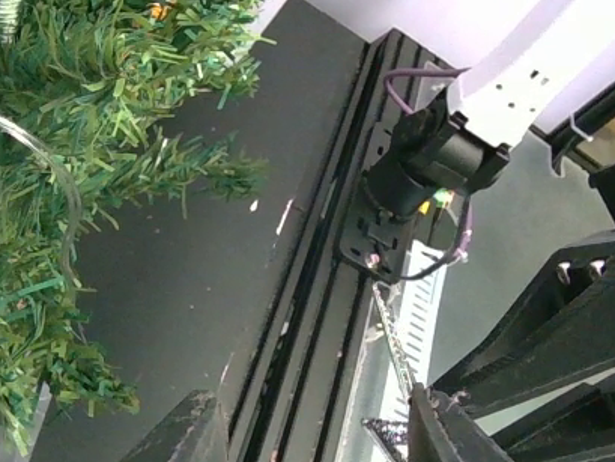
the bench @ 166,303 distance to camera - 44.3 centimeters
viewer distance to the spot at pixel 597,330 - 13.6 centimeters
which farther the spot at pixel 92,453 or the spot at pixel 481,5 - the spot at pixel 481,5
